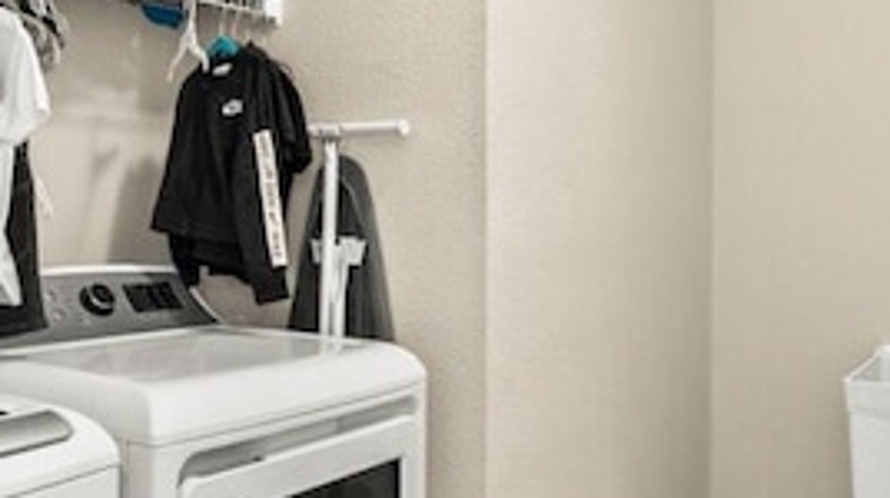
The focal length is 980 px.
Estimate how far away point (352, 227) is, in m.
2.04
